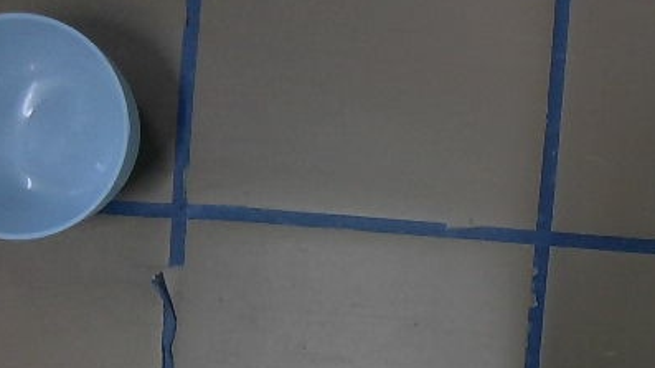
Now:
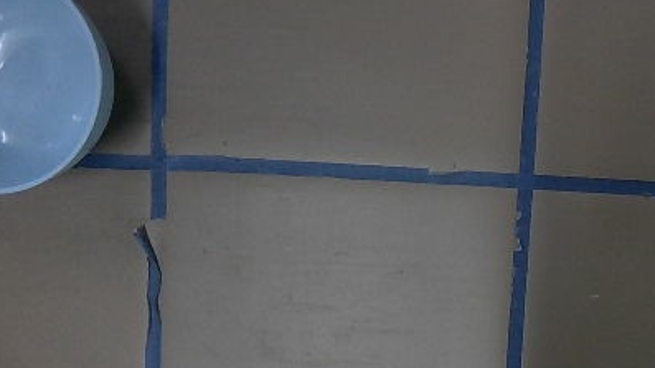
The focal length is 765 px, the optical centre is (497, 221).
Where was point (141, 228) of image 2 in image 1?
[159, 275]
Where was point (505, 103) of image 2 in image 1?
[524, 160]
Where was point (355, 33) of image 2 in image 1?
[378, 89]
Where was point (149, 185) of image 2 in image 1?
[168, 233]
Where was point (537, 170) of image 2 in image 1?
[554, 228]
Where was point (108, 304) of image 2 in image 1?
[123, 351]
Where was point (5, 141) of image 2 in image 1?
[30, 187]
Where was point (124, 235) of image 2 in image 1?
[142, 281]
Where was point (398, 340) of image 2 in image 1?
out of view
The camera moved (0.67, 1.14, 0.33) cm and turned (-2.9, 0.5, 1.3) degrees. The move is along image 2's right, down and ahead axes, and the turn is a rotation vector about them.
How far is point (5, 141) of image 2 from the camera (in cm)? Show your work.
In image 1: (30, 187)
Lens distortion: small
With the camera's turn undone = (30, 187) rotated by (2.9, -0.5, -1.3) degrees = (18, 159)
Parallax in y = 159 − 141 = 18 px
Pixels from centre = 159 − 221 = -62 px
Depth = (focal length × move down − pixels from centre × move ahead) ÷ parallax = (765 × 1.14 − (-62) × 0.33) ÷ 18 = (872.1 − (-20.46)) ÷ 18 = 892.56 ÷ 18 = 49.6 cm
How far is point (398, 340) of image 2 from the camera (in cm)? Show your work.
In image 1: out of view, so can't triangulate
Depth by eye ≈ 51.1 cm
